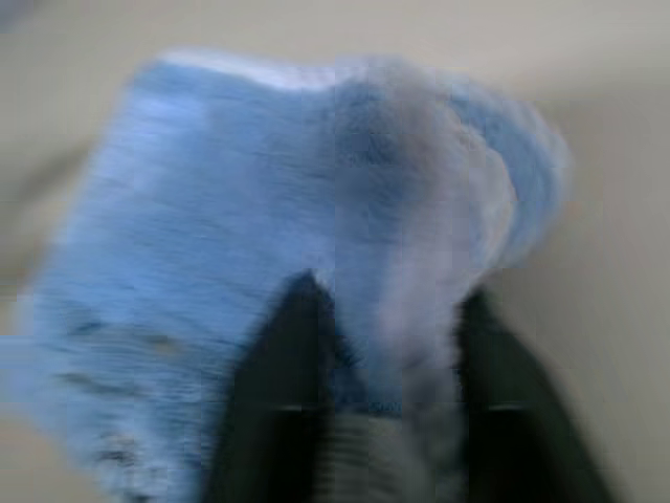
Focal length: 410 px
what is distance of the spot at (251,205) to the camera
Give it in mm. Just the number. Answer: 104
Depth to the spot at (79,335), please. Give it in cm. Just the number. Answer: 10.0
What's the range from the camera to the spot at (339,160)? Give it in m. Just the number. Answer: 0.086
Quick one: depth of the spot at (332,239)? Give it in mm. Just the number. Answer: 87
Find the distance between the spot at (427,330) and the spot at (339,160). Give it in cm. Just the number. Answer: 3.9
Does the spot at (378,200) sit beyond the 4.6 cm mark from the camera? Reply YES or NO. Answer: YES
